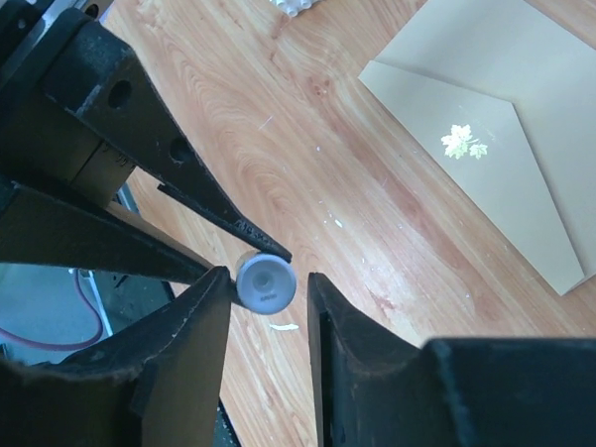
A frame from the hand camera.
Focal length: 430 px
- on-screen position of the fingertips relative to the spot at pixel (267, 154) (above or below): Below.
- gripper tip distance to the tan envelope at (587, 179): 216 mm.
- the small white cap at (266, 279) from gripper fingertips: 10 mm.
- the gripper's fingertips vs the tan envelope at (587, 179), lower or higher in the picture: Lower.
